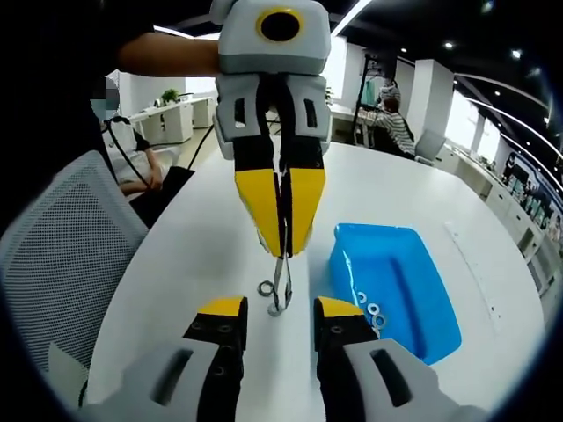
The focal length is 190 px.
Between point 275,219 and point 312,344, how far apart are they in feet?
0.437

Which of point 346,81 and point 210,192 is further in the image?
point 346,81

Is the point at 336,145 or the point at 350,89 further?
the point at 350,89

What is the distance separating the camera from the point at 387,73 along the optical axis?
1111mm

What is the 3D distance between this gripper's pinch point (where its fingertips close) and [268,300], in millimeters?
62

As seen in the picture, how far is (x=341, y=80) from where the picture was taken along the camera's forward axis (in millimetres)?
3117

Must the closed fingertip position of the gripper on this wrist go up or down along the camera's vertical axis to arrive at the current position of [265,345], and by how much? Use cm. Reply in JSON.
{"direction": "down", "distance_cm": 5.8}

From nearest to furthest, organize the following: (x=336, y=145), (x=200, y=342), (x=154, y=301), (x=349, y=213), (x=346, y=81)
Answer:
(x=200, y=342) < (x=154, y=301) < (x=349, y=213) < (x=336, y=145) < (x=346, y=81)

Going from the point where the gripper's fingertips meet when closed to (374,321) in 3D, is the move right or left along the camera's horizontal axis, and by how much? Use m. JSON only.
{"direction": "right", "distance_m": 0.093}

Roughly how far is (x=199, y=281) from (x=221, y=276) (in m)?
0.027

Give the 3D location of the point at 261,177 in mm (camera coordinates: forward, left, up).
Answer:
(95, 11, 20)

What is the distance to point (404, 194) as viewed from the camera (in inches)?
15.42

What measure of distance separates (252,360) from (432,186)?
0.671 m

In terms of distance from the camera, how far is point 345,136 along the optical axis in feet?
7.943

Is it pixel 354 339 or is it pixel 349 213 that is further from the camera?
pixel 349 213

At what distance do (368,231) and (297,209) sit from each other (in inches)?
5.68

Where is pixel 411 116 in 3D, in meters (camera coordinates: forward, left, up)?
(2.928, -2.823, 2.168)

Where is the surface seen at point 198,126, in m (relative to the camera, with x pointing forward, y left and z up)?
(3.415, 1.835, 1.935)

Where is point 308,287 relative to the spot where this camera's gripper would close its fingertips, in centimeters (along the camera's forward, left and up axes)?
(6.9, -2.4, -1.9)

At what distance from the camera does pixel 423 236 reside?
10.88 inches

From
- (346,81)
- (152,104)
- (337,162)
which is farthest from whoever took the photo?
(346,81)

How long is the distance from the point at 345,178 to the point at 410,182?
0.795ft

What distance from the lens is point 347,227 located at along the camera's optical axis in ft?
0.654

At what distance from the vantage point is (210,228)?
0.253 m

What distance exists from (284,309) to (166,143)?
3695 mm

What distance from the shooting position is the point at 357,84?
3.078m

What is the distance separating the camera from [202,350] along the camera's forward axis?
5.4 centimetres
